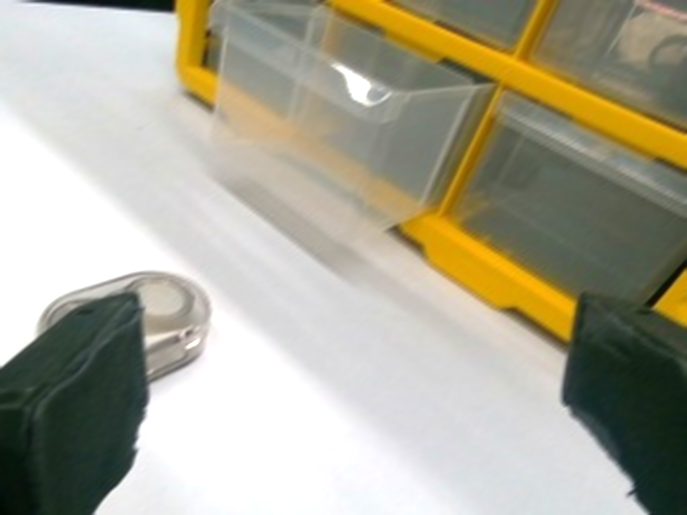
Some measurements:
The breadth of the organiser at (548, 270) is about 73 millimetres.
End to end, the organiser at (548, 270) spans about 108 millimetres.
